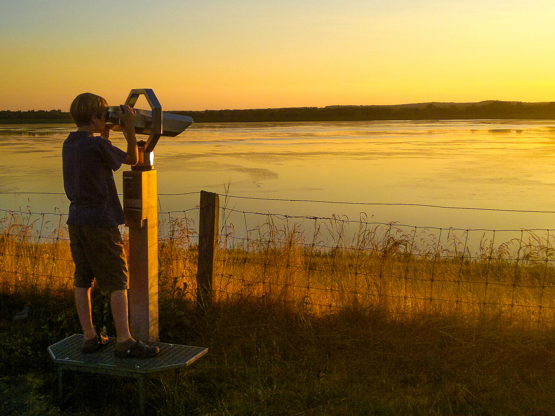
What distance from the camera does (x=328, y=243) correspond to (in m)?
12.0

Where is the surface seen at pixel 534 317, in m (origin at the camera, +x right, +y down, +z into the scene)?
(2.35, 1.00, 5.19)

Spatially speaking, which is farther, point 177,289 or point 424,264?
point 424,264

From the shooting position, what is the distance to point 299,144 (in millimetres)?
38396

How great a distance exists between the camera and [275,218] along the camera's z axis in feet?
45.1

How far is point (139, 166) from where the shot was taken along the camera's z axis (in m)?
3.88

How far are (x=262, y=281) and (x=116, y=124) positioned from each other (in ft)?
8.08

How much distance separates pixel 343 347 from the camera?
476cm

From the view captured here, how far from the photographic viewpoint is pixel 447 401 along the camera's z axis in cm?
387

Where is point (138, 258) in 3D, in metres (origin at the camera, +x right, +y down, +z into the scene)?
(-1.00, 0.36, 3.92)

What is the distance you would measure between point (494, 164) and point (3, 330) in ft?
79.5

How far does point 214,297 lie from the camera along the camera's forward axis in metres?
5.35

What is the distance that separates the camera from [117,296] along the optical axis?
3.65 meters

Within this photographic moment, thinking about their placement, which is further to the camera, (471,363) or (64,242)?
(64,242)

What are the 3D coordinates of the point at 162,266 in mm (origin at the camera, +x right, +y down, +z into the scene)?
(-1155, 589, 5495)

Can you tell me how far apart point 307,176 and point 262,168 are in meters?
2.76

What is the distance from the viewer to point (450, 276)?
792 cm

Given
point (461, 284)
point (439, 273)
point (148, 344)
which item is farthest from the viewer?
point (439, 273)

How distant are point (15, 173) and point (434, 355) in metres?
20.7

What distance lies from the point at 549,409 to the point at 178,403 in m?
2.49

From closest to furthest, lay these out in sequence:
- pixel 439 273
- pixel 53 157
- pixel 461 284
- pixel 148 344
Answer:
1. pixel 148 344
2. pixel 461 284
3. pixel 439 273
4. pixel 53 157

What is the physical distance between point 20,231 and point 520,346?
6.64m

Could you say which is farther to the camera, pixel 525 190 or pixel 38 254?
pixel 525 190
